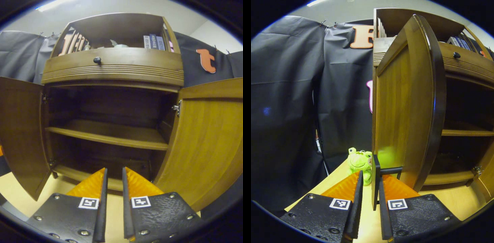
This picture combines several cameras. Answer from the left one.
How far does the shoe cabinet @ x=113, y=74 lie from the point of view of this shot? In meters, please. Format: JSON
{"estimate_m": 0.288}
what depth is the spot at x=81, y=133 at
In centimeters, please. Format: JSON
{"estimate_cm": 41.6}
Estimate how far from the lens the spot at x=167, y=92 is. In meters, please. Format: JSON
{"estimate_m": 0.333}
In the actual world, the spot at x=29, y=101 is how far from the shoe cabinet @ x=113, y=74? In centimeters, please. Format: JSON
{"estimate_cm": 32.6}
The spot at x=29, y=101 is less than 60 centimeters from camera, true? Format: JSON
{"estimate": true}
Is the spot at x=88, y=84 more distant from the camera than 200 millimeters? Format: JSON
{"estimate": true}
